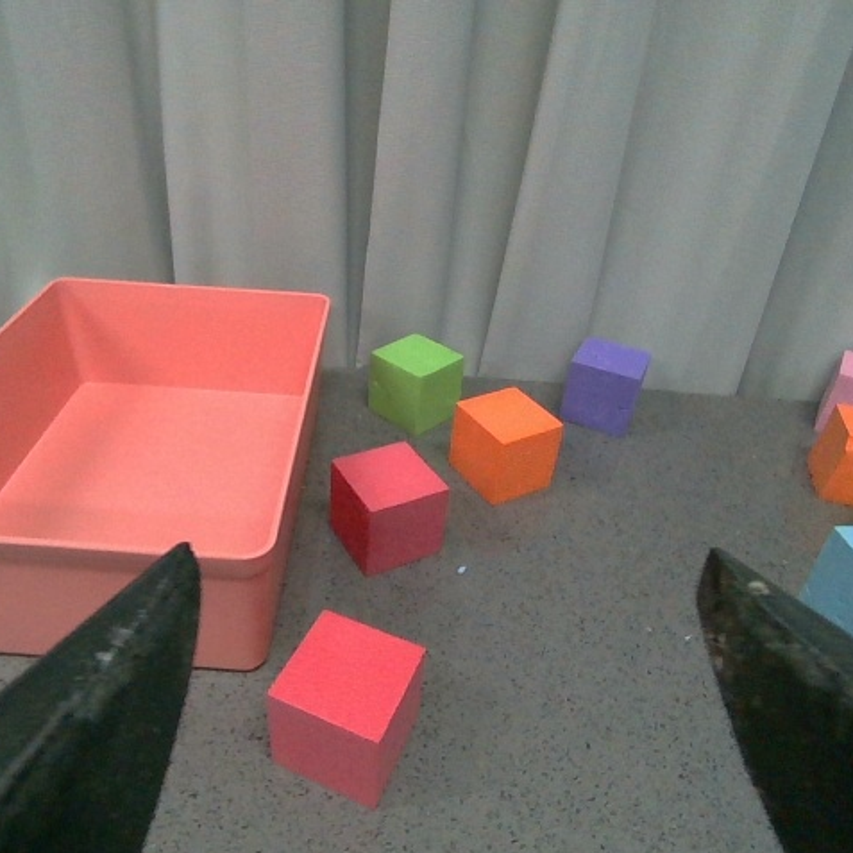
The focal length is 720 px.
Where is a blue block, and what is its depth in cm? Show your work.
Location: (605, 374)
Opposite edges: (590, 426), (616, 344)
Size in pixels = √((616 − 590)² + (426 − 344)²) = 86 px
Physical size ≈ 7.8 cm
Distance = focal length × physical size ÷ size in pixels = 720 × 7.8 ÷ 86 = 65.3 cm
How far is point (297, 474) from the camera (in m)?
0.48
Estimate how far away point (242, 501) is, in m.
0.55
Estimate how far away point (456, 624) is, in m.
0.46
